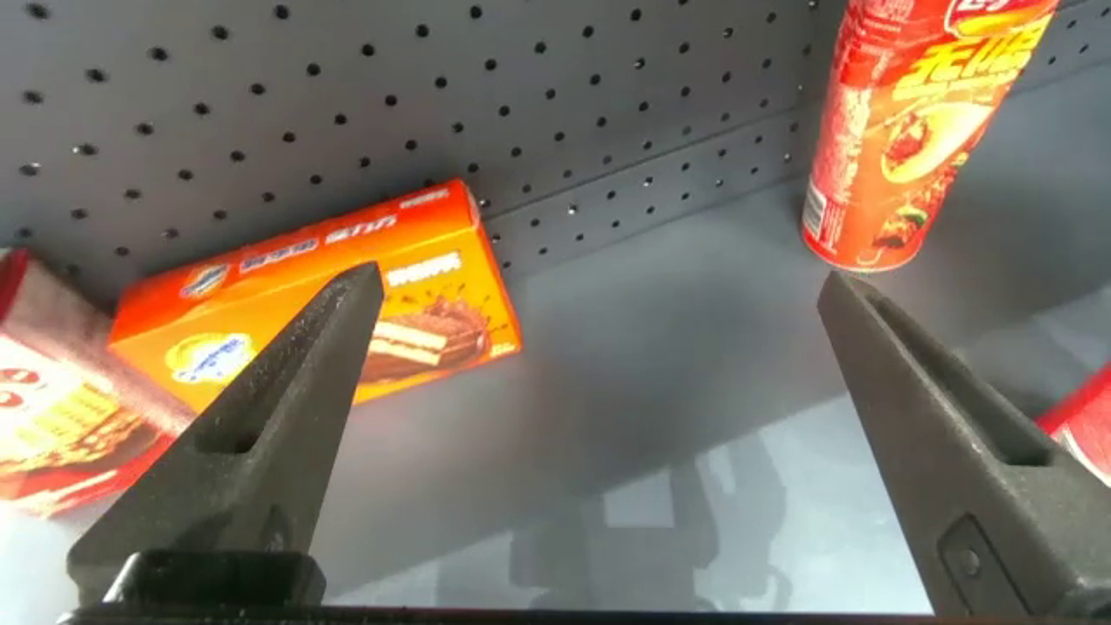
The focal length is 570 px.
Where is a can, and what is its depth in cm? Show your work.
Location: (912, 120)
Edges: (833, 67), (971, 148)
Span in the image = sqrt((971 - 833)^2 + (148 - 67)^2) = 160 px
Real span: about 8.0 cm
Distance from the camera = focal length * real span / span in the image = 570 * 8.0 / 160 = 28.5 cm
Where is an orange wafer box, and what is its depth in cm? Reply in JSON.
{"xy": [414, 236], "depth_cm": 26.8}
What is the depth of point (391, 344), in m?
0.312
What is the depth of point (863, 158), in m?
0.289
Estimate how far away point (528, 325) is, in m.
0.366
